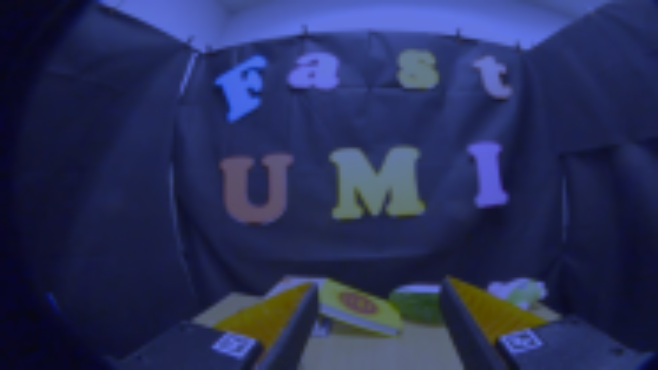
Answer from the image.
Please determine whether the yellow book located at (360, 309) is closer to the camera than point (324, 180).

Yep

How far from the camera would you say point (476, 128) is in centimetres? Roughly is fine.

Around 87 cm

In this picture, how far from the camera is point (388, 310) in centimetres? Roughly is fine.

Around 62 cm

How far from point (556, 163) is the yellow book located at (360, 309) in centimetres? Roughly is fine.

Around 109 cm

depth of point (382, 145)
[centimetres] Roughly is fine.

Around 92 cm

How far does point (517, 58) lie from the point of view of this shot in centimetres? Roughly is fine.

Around 84 cm

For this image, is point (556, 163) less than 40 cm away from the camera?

Nope

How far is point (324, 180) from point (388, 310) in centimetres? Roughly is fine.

Around 57 cm

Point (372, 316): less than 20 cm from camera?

Nope

